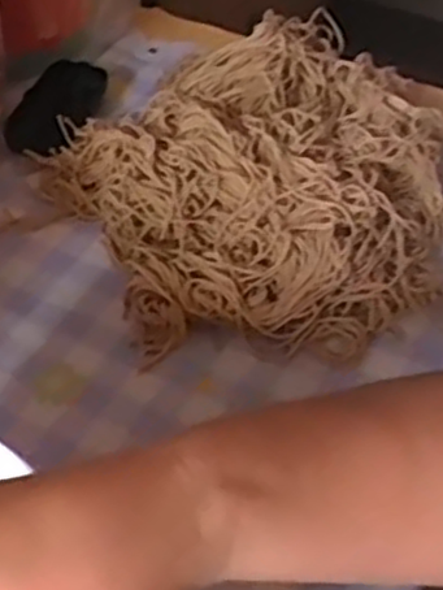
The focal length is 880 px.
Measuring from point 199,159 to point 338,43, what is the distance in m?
0.223

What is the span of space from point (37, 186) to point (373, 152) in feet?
0.807

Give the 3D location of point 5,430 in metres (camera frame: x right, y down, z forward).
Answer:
(-0.123, 0.078, 0.502)

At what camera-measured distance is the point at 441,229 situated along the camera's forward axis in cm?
62.3

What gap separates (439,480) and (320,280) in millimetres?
273

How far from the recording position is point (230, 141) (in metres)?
0.596

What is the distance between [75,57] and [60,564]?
2.020 feet

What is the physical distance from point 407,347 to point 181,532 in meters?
0.354

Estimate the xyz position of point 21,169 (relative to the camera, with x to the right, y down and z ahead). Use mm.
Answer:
(-151, -95, 657)

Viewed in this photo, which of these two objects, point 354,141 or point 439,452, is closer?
point 439,452

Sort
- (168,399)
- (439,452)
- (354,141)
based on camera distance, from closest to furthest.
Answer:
(439,452) < (168,399) < (354,141)

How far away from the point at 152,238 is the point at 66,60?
23.6 centimetres

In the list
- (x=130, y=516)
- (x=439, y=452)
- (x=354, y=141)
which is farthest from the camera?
(x=354, y=141)

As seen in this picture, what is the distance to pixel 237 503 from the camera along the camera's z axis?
249 mm

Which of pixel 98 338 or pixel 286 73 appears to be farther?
pixel 286 73

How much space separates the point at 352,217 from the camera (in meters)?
0.573

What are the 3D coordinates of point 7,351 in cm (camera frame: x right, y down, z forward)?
(-13.4, 3.5, 54.7)

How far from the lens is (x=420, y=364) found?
56.4cm

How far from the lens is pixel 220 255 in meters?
0.551

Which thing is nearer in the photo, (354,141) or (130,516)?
(130,516)

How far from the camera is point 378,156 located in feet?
2.076

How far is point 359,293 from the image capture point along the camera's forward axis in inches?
22.39

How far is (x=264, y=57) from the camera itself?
0.673 metres
